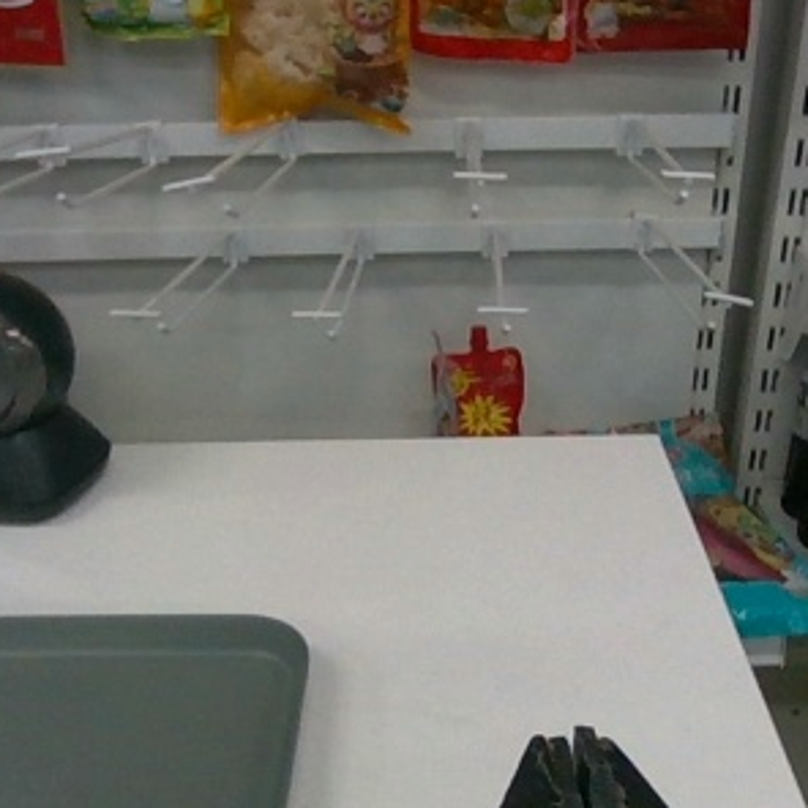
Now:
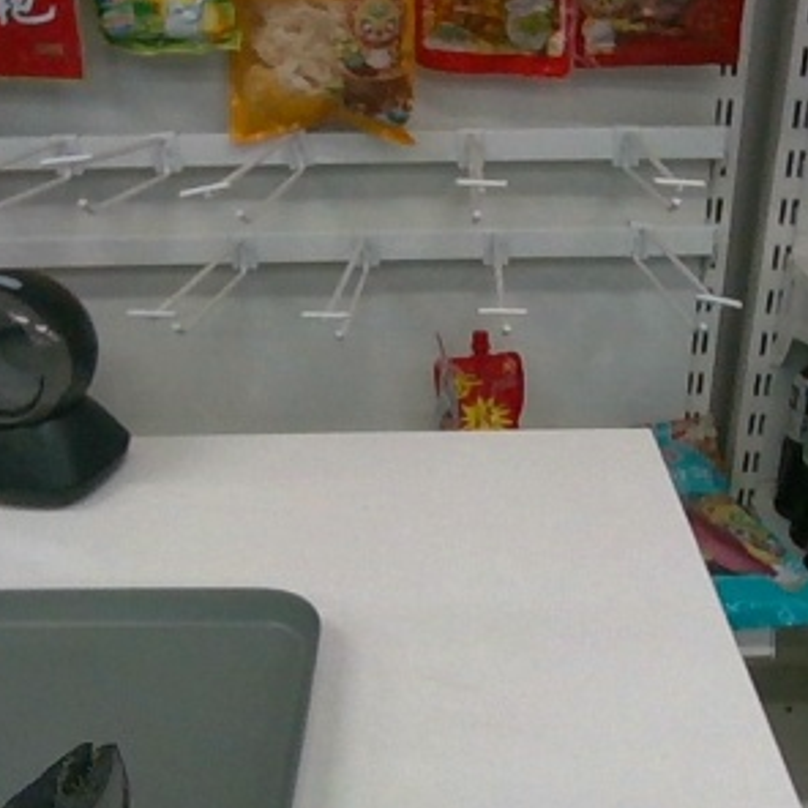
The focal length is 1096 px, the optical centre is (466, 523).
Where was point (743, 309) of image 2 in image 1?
[752, 305]
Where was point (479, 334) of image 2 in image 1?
[477, 330]
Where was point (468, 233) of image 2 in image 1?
[466, 225]
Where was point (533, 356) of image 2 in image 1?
[534, 351]
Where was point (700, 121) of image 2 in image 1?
[706, 108]
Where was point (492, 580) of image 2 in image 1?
[492, 602]
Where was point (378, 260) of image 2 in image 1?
[373, 253]
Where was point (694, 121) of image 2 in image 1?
[701, 108]
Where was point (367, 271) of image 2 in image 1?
[361, 265]
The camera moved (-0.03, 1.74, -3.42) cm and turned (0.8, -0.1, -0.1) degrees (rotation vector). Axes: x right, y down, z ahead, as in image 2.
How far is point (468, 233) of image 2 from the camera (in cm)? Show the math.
In image 1: (466, 225)
Lens distortion: small
With the camera's turn undone = (466, 225) rotated by (-0.8, 0.1, 0.1) degrees = (468, 241)
Disparity in y = 241 − 233 = 8 px, too small to triangulate
Estimated depth ≈ 111.0 cm
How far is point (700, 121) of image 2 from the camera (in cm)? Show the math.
In image 1: (706, 108)
Lens distortion: small
With the camera's turn undone = (706, 108) rotated by (-0.8, 0.1, 0.1) degrees = (707, 126)
Disparity in x = 707 − 700 = 7 px, too small to triangulate
Estimated depth ≈ 107.2 cm
